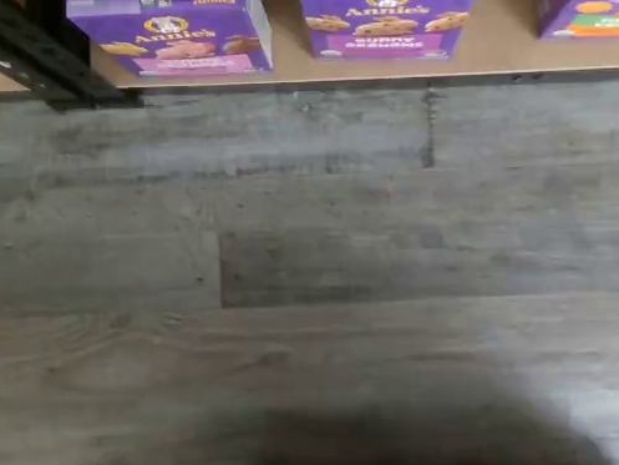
How far does the camera sit from the point at (512, 426) in cm? A rough figure will do. Format: JSON Answer: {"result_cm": 79}
Now find how far the point at (598, 370) is from the point at (512, 426). Answer in cm. A rough figure will do. Format: JSON Answer: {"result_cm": 11}
Between the point at (85, 296) and the point at (26, 267), what's the distance in cm? A rough figure will do. Format: JSON Answer: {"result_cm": 7}
Estimate depth: the point at (598, 370). Answer in cm. A rough figure will do. Format: JSON Answer: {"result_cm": 78}
Estimate the camera's range to the point at (558, 107). Answer in cm. A rough figure will do. Format: JSON Answer: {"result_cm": 81}
how far away is the point at (85, 296) from the camera in this shot
Answer in cm. A rough figure will do. Format: JSON Answer: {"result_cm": 84}
